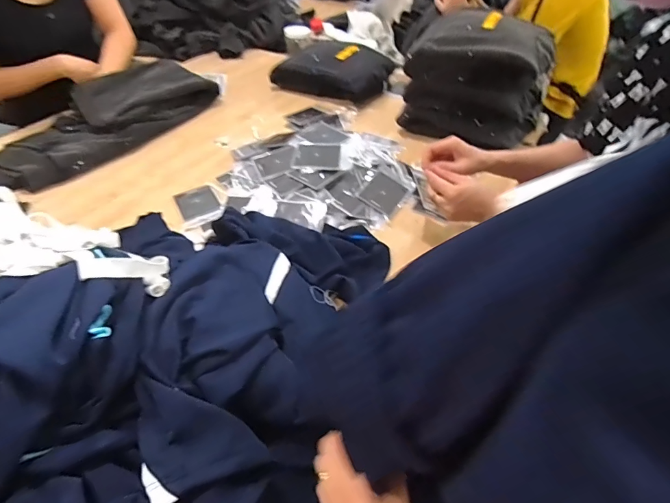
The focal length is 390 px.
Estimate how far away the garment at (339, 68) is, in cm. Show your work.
Endpoints: (272, 68), (383, 90)
Physical span ~ 35.8 cm
Span in pixels = sqrt((383 - 272)**2 + (90 - 68)**2) = 113 px
Depth = focal length * physical span / span in pixels = 390 * 35.8 / 113 = 123.6 cm
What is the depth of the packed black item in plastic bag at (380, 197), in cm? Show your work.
Endpoints: (367, 182), (399, 207)
Physical span ~ 8.6 cm
Span in pixels = sqrt((399 - 367)**2 + (207 - 182)**2) = 41 px
Depth = focal length * physical span / span in pixels = 390 * 8.6 / 41 = 81.8 cm
